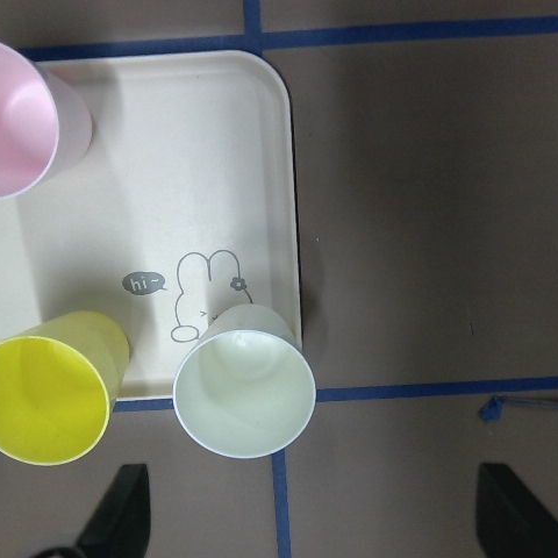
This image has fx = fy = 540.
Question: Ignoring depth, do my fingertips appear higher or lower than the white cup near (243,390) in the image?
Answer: Lower

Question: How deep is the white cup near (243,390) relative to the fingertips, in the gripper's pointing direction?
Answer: Approximately 19.6 cm

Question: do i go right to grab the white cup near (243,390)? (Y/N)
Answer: N

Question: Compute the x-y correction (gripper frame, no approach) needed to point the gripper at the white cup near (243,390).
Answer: Left: 3.6 cm, then down: 3.8 cm

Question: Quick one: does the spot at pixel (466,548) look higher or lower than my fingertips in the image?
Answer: Lower

